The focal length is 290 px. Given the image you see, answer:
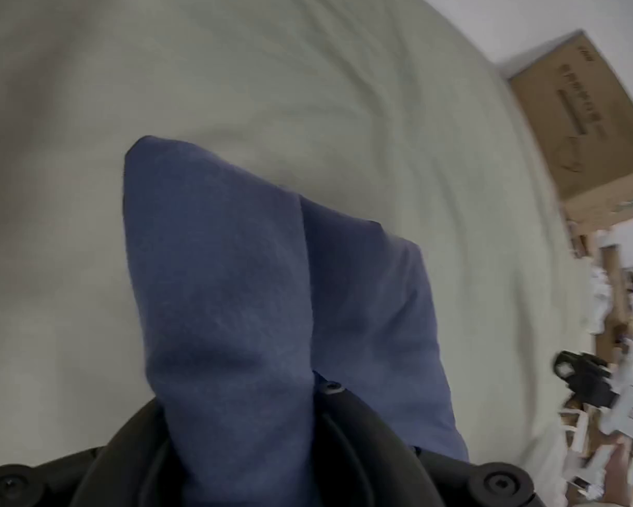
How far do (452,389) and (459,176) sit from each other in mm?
248

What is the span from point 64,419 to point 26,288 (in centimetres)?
7.4

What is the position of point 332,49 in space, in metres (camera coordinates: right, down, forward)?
(0.028, -0.225, 0.280)

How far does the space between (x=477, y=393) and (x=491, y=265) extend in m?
0.155

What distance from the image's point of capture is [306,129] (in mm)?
224

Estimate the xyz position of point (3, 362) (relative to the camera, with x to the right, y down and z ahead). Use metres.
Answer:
(-0.155, 0.059, 0.083)

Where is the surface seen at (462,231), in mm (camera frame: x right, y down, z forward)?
(169, -25, 317)

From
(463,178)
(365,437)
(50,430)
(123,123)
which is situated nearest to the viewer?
(365,437)

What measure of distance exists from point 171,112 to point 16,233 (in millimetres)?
126

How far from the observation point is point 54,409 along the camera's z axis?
95 millimetres

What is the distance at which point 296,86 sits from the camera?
0.232 m

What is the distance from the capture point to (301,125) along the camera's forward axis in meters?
0.223

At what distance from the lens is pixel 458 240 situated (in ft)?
1.007

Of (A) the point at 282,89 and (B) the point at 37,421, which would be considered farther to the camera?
(A) the point at 282,89

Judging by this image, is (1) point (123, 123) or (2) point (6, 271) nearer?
(2) point (6, 271)

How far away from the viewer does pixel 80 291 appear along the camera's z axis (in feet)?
0.386

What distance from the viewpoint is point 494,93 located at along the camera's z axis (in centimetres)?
65.7

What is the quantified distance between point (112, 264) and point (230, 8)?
0.897 feet

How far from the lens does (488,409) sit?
0.294m

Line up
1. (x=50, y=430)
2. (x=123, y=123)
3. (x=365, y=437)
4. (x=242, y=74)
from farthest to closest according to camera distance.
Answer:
(x=242, y=74) > (x=123, y=123) > (x=50, y=430) > (x=365, y=437)

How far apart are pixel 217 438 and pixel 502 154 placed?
0.632m

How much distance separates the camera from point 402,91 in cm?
33.1
